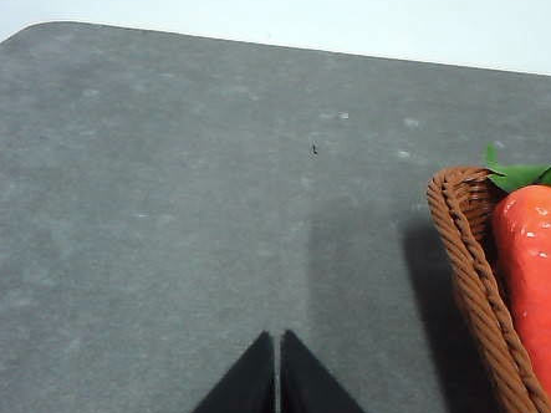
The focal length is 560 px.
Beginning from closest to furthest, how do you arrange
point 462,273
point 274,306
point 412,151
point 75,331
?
point 462,273 → point 75,331 → point 274,306 → point 412,151

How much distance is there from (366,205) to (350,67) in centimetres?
32.4

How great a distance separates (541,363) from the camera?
24.6 centimetres

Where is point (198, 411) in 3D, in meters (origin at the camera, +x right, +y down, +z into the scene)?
(-0.012, 0.033, 0.091)

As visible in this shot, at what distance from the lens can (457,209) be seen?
0.290 m

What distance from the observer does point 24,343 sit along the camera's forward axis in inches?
10.95

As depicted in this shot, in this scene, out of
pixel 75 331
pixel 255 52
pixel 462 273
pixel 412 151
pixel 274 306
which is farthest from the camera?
pixel 255 52

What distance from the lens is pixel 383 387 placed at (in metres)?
0.275

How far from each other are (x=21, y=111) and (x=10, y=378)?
30.1 cm

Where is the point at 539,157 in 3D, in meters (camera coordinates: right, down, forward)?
(0.244, -0.045, 0.520)

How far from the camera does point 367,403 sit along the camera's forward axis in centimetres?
26.6

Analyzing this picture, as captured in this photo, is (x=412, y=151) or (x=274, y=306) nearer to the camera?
(x=274, y=306)

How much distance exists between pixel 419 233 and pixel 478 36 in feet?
1.378

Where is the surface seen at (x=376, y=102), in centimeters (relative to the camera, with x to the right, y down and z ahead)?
(10.7, -11.0, 59.9)

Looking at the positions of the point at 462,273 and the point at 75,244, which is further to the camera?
the point at 75,244

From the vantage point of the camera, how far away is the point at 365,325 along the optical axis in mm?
311

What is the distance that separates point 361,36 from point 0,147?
45.7 centimetres

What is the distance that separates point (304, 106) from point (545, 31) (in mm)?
350

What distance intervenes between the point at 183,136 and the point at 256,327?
0.763 ft

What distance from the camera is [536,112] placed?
620 mm

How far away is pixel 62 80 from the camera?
1.855ft

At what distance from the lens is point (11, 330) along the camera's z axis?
0.284 m

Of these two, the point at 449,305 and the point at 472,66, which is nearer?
the point at 449,305
